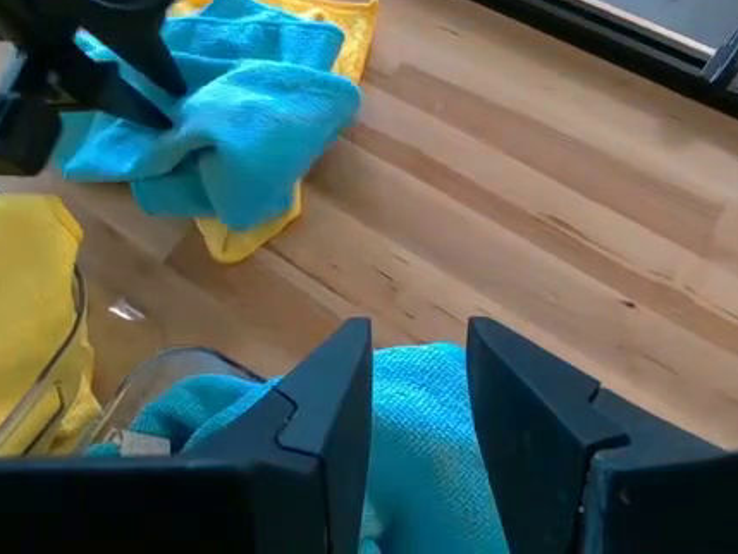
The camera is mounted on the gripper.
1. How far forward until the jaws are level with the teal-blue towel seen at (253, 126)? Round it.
Depth-wise, along the approach, the teal-blue towel seen at (253, 126) lies in front of the fingers by 21cm.
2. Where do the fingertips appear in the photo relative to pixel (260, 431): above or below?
In the photo, the fingertips are above pixel (260, 431).
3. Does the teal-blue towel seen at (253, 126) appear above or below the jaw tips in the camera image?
In the camera image, the teal-blue towel seen at (253, 126) is above the jaw tips.
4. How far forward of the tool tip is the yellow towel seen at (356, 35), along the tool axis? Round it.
Along the tool axis, the yellow towel seen at (356, 35) sits beyond the tool tip by 32cm.
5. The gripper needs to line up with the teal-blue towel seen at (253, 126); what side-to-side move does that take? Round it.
The off-center distance of the teal-blue towel seen at (253, 126) from the gripper centerline is 8cm to the left.
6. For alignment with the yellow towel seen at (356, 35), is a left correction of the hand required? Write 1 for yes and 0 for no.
1
